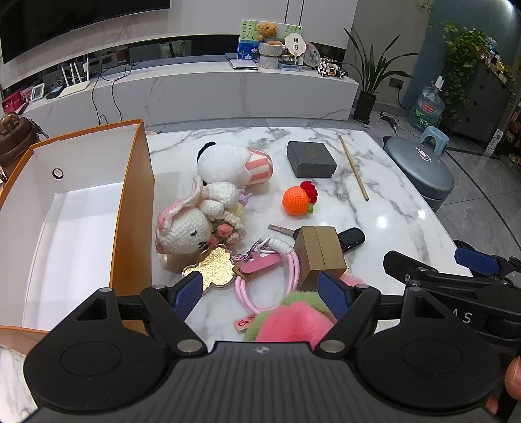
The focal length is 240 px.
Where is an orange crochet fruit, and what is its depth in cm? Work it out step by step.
Position in the image: (299, 200)
Endpoints: (283, 207), (317, 193)
Size in pixels = sqrt((317 - 283)^2 + (207 - 193)^2) = 37 px
Physical size ≈ 5.3 cm
Distance from the camera = focal length * physical size / size in pixels = 240 * 5.3 / 37 = 34.4 cm
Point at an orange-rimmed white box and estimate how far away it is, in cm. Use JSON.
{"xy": [77, 200], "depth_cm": 33.1}
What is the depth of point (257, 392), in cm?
4.3
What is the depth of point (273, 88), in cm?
128.8
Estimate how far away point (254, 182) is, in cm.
36.1
